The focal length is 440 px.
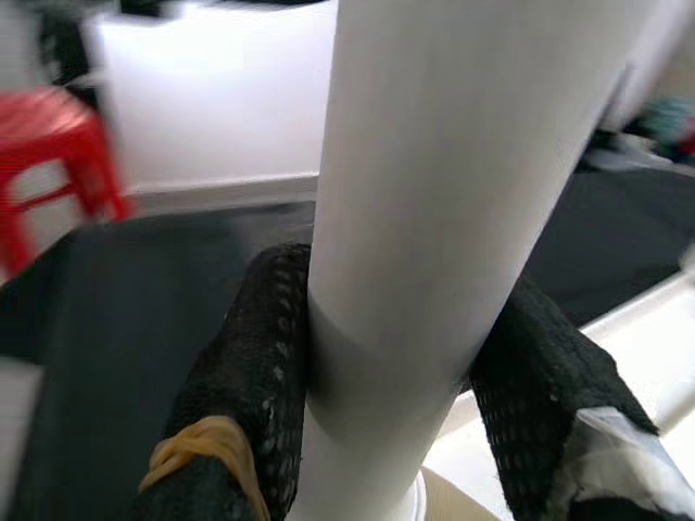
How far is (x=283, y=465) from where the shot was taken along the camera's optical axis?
2.34 inches

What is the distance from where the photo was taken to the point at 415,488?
0.113 meters

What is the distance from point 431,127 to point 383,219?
13mm

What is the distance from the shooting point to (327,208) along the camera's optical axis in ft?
0.205

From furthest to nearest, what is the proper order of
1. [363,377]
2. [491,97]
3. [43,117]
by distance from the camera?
[43,117], [363,377], [491,97]

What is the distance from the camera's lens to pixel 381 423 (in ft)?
0.256

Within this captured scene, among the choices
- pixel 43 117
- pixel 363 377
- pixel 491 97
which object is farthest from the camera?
pixel 43 117

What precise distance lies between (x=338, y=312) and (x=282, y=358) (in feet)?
0.035

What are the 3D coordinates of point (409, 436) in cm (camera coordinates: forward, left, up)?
(8.4, -1.2, -3.6)

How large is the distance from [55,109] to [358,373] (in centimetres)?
104.7

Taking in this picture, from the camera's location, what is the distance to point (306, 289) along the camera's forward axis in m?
0.077

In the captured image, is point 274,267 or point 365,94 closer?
point 365,94

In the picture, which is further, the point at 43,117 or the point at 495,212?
the point at 43,117

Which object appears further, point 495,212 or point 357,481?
point 357,481

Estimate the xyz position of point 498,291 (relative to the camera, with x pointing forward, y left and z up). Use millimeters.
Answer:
(62, -21, -6)

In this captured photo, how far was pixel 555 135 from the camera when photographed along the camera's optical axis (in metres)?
0.053

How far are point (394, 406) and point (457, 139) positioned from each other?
0.152ft

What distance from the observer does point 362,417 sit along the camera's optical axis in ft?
0.253

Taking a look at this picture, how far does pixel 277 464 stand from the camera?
5.8 centimetres

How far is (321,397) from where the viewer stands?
8.0 centimetres

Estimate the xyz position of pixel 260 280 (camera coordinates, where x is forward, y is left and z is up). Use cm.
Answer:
(7.4, 1.5, -0.5)
